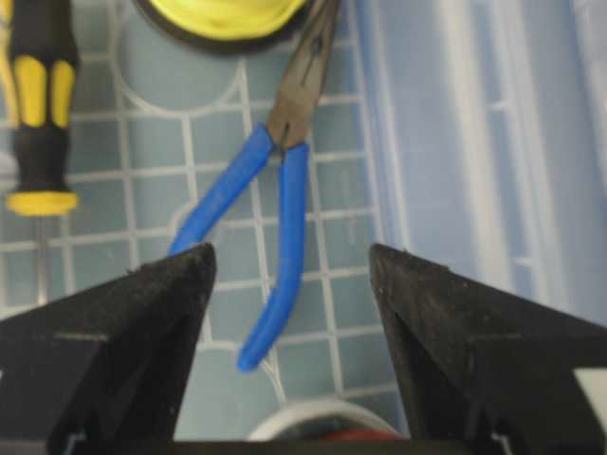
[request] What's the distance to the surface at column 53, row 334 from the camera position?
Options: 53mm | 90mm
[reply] 90mm
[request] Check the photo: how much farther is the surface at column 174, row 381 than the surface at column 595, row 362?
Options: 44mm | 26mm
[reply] 44mm
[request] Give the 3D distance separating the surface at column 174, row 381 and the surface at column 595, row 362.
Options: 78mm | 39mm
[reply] 78mm
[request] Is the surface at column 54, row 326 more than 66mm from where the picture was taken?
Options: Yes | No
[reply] Yes
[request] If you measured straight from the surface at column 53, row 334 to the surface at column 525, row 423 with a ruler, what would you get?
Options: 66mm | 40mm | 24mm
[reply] 66mm
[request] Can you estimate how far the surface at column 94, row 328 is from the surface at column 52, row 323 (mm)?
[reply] 7mm
